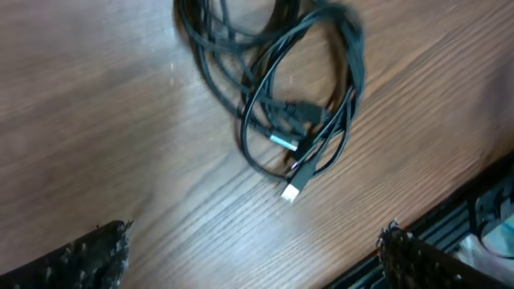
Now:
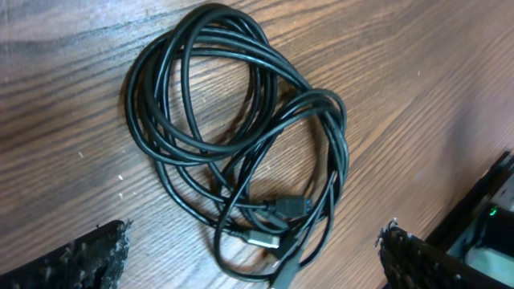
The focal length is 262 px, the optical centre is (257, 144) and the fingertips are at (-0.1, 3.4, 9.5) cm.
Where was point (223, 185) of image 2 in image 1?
[251, 83]
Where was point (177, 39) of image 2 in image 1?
out of view
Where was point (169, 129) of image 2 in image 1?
[208, 11]
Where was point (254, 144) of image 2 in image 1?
[277, 41]
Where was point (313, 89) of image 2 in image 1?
[331, 2]
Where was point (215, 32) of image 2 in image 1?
out of view
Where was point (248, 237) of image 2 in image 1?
[270, 133]
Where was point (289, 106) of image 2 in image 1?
[310, 10]
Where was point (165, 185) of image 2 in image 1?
[205, 75]
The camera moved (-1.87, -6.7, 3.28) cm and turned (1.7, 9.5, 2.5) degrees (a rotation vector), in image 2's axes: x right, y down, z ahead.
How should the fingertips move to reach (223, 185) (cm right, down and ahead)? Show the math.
In image 1: (251, 83)
Lens distortion: small
With the camera's turn undone = (251, 83) rotated by (-1.7, -9.5, -2.5) degrees = (205, 91)
Shift in y = 91 - 185 = -94 px
Pixels from centre = 91 - 144 = -53 px
Depth = (focal length * move down - pixels from centre * move ahead) / shift = (262 * (-6.7) - (-53) * 3.28) / (-94) = (-1755.4 - (-173.84)) / (-94) = -1581.56 / (-94) = 16.8 cm
Right of the camera = (x - centre x) * depth / focal length = (223 - 257) * 16.8 / 262 = -2.2 cm
Down from the camera = (y - centre y) * depth / focal length = (185 - 144) * 16.8 / 262 = 2.6 cm
From the fingertips = (right, down, depth) - fingertips = (-2.2, 2.6, 16.8) - (-0.1, 3.4, 9.5) = (-2.1, -0.8, 7.3) cm
Between the fingers? no
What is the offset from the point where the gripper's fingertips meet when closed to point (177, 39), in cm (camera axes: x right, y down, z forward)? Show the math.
In image 1: out of view, so can't triangulate
Depth ~ 12.7 cm
Right of the camera = (x - centre x) * depth / focal length = (177 - 257) * 12.7 / 262 = -3.9 cm
Down from the camera = (y - centre y) * depth / focal length = (39 - 144) * 12.7 / 262 = -5.1 cm
From the fingertips = (right, down, depth) - fingertips = (-3.9, -5.1, 12.7) - (-0.1, 3.4, 9.5) = (-3.8, -8.5, 3.2) cm
Between the fingers? no
